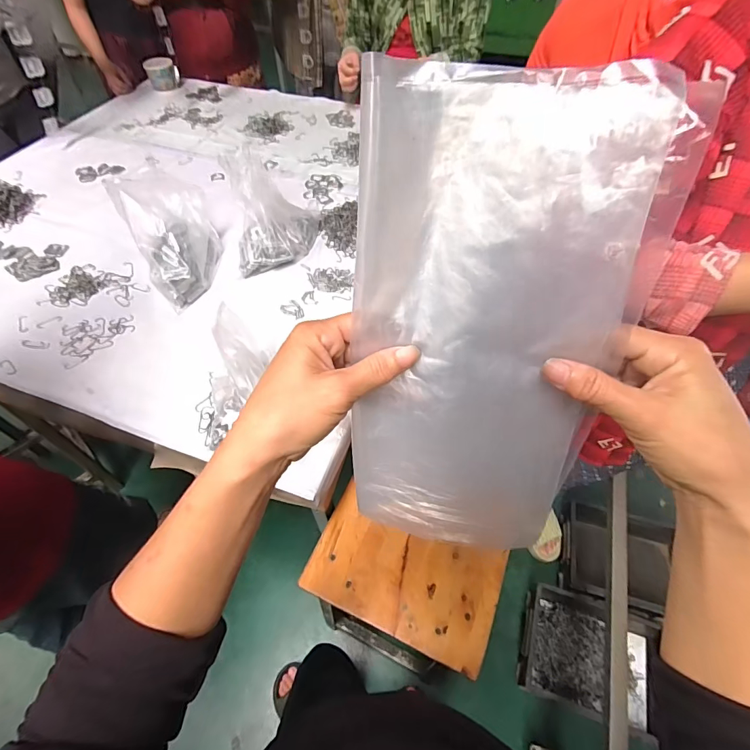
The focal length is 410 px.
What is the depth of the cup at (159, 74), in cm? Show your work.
Endpoints: (146, 73), (179, 73)
True size ≈ 10.9 cm
Size in the image = 179 − 146 = 33 px
Distance from the camera = focal length × true size / size in the image = 410 × 10.9 / 33 = 135.4 cm
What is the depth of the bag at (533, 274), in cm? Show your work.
Endpoints: (509, 68), (509, 550)
True size ≈ 28.7 cm
Size in the image = 550 − 68 = 482 px
Distance from the camera = focal length × true size / size in the image = 410 × 28.7 / 482 = 24.4 cm
